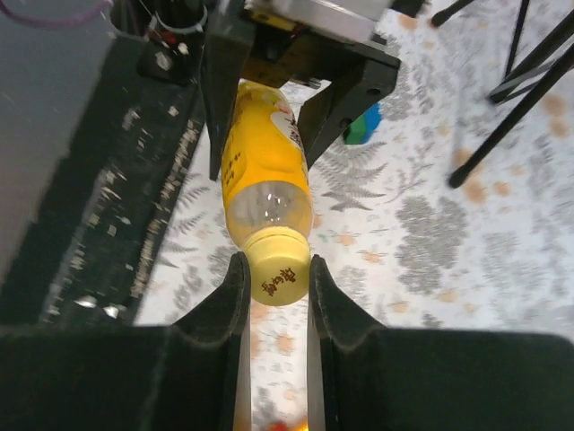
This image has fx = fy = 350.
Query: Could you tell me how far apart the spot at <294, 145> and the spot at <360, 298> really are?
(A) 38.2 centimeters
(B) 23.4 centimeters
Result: B
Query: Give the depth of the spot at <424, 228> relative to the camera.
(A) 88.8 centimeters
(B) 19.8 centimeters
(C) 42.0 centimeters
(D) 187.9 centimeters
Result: C
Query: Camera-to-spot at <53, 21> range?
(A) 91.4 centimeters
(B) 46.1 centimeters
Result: B
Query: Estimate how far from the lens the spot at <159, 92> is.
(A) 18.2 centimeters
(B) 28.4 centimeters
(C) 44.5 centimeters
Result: C
